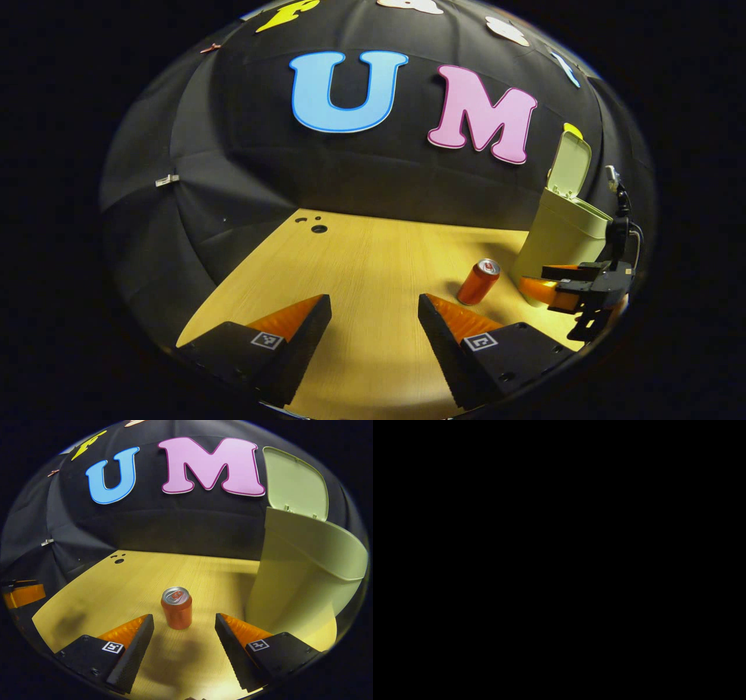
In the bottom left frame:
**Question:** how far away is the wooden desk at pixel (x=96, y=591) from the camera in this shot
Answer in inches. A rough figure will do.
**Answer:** approx. 16 inches

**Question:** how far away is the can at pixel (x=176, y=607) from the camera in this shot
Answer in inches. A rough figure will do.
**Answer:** approx. 9 inches

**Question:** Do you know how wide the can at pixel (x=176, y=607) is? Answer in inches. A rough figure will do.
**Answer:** approx. 2 inches

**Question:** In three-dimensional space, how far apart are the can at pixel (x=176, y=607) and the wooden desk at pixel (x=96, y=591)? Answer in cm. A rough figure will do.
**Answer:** approx. 38 centimeters

